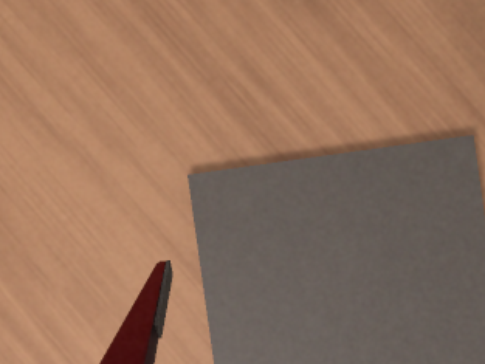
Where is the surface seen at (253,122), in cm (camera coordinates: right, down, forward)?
(0.3, -1.8, 20.5)

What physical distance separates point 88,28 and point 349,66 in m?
0.08

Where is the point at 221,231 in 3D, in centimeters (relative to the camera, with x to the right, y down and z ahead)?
(-0.7, 1.5, 20.5)

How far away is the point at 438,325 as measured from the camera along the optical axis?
196 millimetres

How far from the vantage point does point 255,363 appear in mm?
205

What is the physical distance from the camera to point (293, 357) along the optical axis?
20.3 centimetres

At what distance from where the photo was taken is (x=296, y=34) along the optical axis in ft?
0.66

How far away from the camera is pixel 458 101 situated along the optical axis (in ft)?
0.64

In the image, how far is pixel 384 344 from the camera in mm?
199

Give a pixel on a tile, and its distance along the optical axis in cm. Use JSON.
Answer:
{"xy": [350, 296], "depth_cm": 20.0}

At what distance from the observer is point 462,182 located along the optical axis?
0.635 feet

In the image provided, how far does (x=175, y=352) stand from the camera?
0.692 feet
